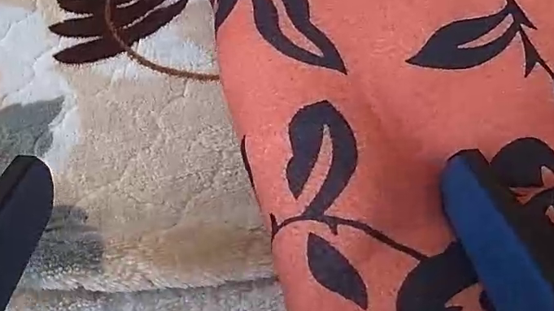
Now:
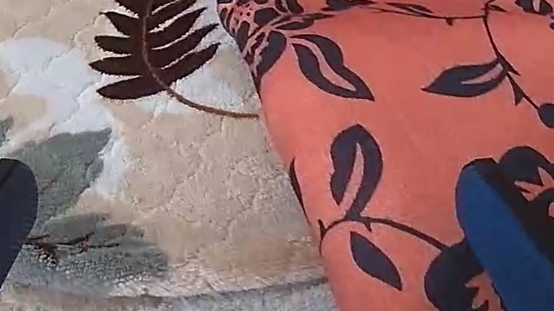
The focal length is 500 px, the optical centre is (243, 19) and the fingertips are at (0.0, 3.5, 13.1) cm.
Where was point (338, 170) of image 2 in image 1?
[297, 155]
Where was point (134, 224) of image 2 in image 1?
[79, 205]
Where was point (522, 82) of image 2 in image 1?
[537, 37]
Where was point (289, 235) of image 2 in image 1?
[250, 222]
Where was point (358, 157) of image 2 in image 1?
[325, 140]
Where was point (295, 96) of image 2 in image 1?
[250, 57]
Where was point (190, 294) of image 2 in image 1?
[129, 289]
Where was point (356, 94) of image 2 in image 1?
[323, 61]
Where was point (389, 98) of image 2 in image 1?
[368, 63]
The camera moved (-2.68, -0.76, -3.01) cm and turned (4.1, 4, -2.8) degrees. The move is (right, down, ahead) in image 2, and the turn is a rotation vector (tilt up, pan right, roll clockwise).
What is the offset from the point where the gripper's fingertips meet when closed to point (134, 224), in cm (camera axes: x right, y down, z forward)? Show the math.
Same point in image 1: (79, 205)
Lens distortion: noticeable, but triangulation still works here
With the camera's turn undone = (79, 205) rotated by (-4.1, -4, 2.8) degrees = (23, 243)
Disparity in x = 23 − 134 = -111 px
Pixels from centre = 23 − 243 = -220 px
Depth = (focal length × move right − pixels from centre × move ahead) / disparity = (500 × (-2.68) − (-220) × (-3.01)) / (-111) = (-1340 − 662.2) / (-111) = -2002.2 / (-111) = 18.0 cm
Right of the camera ≈ -4.2 cm
Down from the camera ≈ 8.0 cm
Offset = (right, down, depth) − fingertips = (-4.2, 8.0, 18.0) − (0.0, 3.5, 13.1) = (-4.2, 4.5, 4.9) cm
Is that point where the fingertips would close? no
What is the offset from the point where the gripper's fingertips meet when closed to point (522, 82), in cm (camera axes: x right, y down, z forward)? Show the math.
Same point in image 1: (537, 37)
Lens distortion: too large to triangulate
Depth by eye ≈ 15.5 cm
Right of the camera ≈ 9.8 cm
Down from the camera ≈ 2.2 cm
Offset = (right, down, depth) − fingertips = (9.8, 2.2, 15.5) − (0.0, 3.5, 13.1) = (9.8, -1.3, 2.4) cm
Is that point where the fingertips would close? no
